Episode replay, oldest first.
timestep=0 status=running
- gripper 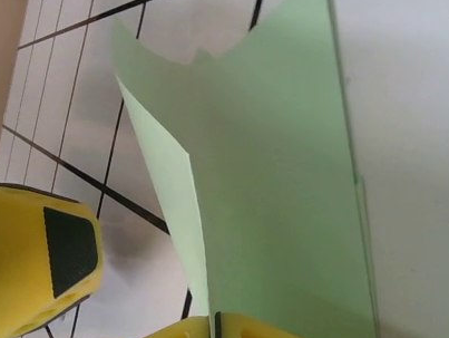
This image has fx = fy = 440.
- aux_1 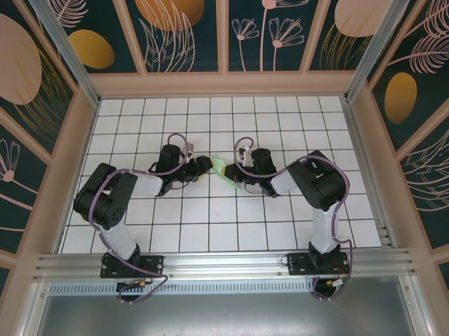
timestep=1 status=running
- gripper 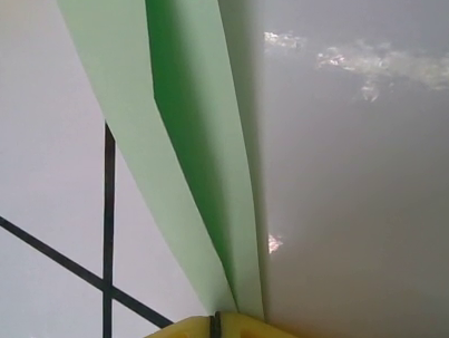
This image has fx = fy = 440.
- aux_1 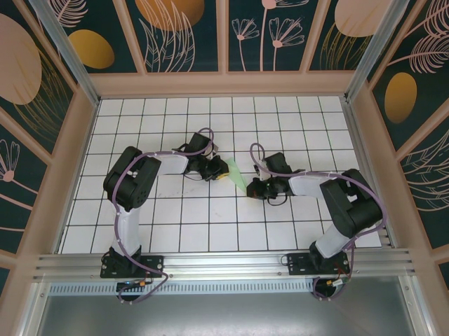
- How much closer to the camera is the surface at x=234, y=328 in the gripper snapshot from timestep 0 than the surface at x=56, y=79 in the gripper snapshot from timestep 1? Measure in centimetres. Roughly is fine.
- 3 centimeters.
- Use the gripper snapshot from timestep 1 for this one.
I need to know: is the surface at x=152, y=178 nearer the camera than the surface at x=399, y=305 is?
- No.
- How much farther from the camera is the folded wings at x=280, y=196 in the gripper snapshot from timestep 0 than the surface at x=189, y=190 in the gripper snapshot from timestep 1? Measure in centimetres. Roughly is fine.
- 3 centimeters.
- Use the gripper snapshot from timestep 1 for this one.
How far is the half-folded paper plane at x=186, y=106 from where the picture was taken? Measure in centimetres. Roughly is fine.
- 9 centimeters.
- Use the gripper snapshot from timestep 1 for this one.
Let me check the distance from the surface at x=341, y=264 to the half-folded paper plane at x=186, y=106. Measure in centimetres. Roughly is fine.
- 4 centimeters.
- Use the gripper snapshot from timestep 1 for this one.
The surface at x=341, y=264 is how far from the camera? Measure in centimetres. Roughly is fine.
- 8 centimeters.
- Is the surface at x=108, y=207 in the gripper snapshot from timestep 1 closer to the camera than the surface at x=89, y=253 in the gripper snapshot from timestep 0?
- Yes.
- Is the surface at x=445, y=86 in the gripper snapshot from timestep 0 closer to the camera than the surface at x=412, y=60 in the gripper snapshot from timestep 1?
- No.
